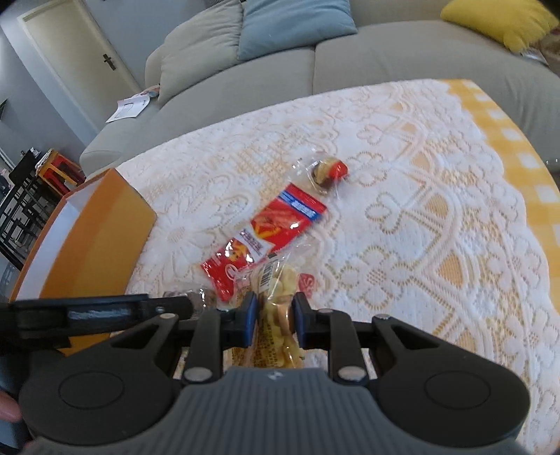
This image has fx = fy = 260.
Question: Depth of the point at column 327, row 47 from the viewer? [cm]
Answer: 62.5 centimetres.

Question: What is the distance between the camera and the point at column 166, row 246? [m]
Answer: 0.344 metres.

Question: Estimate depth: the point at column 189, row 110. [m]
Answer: 0.711 metres.

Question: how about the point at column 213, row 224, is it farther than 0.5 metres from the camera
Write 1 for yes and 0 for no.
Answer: 0

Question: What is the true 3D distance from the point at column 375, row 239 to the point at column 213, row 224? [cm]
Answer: 19.9 centimetres.

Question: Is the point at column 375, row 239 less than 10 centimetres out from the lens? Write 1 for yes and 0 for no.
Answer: 0

